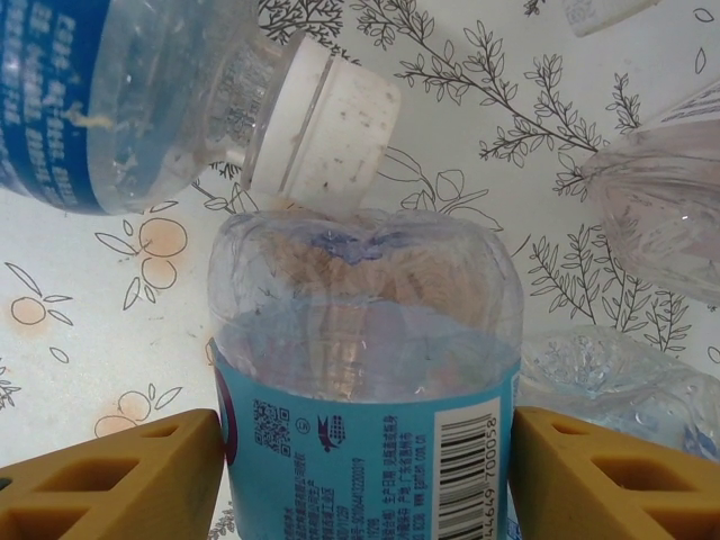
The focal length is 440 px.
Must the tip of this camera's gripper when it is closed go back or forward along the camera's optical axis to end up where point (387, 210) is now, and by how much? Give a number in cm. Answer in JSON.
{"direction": "forward", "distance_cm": 3.5}

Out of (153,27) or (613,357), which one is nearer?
(153,27)

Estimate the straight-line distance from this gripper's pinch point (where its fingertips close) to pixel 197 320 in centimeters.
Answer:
6.2

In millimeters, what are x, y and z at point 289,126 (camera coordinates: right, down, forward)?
(-12, -24, 76)

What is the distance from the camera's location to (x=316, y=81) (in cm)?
7.6

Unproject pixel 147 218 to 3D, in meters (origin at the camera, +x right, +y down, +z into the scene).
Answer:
(-0.058, -0.014, 0.120)

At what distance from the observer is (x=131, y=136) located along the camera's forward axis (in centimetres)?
6.7

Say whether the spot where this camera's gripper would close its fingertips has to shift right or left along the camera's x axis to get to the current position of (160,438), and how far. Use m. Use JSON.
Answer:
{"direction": "left", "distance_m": 0.036}

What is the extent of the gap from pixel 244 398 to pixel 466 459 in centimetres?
3.9

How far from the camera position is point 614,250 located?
14.1cm

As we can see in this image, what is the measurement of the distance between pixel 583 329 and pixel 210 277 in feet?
0.39

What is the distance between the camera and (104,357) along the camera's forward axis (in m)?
0.13

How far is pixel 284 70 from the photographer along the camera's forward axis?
74 mm

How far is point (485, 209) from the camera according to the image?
132mm

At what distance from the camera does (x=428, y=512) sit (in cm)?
7.2

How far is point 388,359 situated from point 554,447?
1.24 inches

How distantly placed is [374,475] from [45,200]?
0.07 metres

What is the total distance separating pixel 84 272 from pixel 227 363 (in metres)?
0.07

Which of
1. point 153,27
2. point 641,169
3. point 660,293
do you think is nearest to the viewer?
point 153,27

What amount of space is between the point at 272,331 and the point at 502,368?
0.133 ft

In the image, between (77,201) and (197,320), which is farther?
(197,320)

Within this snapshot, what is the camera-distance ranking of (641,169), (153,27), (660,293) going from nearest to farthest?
(153,27)
(641,169)
(660,293)

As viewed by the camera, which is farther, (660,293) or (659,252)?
(660,293)

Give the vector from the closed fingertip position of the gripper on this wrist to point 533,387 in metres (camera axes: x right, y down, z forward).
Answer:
(0.057, 0.005, 0.053)

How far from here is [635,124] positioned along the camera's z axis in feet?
0.44

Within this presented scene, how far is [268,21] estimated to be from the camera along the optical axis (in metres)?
0.11

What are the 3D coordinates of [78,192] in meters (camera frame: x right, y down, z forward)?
(-0.046, -0.012, 0.071)
